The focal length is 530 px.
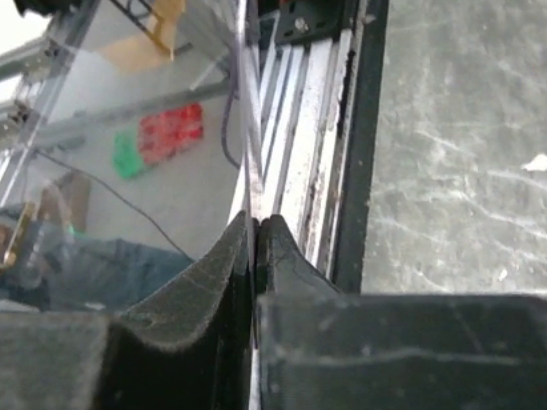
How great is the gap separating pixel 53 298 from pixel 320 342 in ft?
1.880

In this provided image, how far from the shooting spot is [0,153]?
0.737 metres

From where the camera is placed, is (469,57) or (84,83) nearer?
(469,57)

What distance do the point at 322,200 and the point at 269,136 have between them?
0.294ft

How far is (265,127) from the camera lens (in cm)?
46.2

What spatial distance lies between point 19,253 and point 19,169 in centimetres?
16.0

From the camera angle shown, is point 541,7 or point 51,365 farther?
point 541,7

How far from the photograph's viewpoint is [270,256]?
0.355ft

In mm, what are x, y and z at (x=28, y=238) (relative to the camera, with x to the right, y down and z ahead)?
(-279, 38, 603)

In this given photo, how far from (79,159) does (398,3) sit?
0.444m

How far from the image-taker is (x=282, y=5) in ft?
1.682

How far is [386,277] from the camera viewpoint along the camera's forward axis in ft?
1.124

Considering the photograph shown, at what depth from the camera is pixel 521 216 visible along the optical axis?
31.3 cm

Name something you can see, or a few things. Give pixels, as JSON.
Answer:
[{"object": "credit card", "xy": [248, 83]}]

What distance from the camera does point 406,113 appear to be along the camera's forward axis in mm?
388

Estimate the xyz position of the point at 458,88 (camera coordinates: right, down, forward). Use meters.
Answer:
(0.135, -0.085, 0.373)

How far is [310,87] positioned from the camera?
0.453 meters

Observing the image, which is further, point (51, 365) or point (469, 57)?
point (469, 57)
